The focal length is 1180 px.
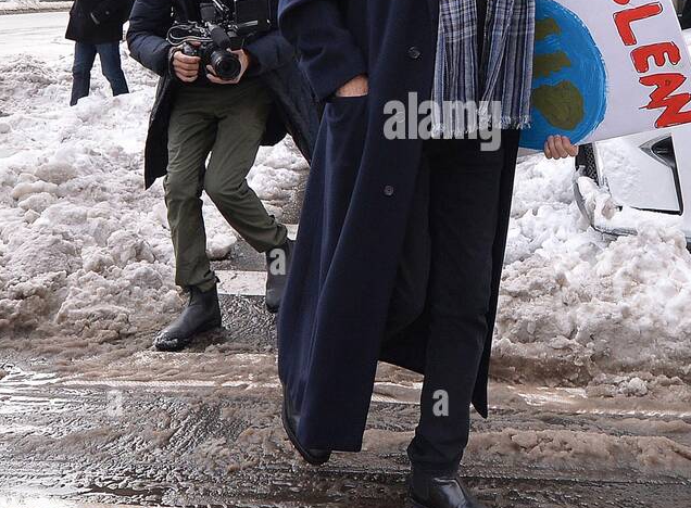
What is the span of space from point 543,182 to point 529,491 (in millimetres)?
3453

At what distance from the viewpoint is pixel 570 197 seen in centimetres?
655

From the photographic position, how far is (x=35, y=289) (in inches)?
217

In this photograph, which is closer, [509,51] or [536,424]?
[509,51]

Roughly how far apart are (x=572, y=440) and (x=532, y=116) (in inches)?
45.8

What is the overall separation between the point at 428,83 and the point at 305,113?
76.0 inches

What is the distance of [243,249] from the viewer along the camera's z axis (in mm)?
6818

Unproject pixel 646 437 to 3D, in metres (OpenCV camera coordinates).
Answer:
(1.00, 0.61, 3.92)

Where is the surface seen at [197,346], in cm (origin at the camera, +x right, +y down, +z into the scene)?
(-61, 38, 503)

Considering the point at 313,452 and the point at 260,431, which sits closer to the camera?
the point at 313,452

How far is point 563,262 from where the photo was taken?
5.37m

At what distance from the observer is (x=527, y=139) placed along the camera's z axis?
131 inches

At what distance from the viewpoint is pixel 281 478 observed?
368 cm

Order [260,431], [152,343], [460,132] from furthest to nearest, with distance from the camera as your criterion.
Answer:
[152,343] > [260,431] > [460,132]

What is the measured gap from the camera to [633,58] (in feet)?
10.8

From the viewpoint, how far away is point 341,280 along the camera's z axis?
315 centimetres

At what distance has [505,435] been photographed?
3.94 metres

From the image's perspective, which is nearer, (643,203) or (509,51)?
(509,51)

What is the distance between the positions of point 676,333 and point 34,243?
309cm

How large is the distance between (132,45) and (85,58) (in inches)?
263

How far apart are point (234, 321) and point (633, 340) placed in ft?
5.90

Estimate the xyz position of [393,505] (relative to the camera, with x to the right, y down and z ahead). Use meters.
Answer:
(0.14, 0.72, 3.47)

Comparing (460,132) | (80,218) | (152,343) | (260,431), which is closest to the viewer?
(460,132)
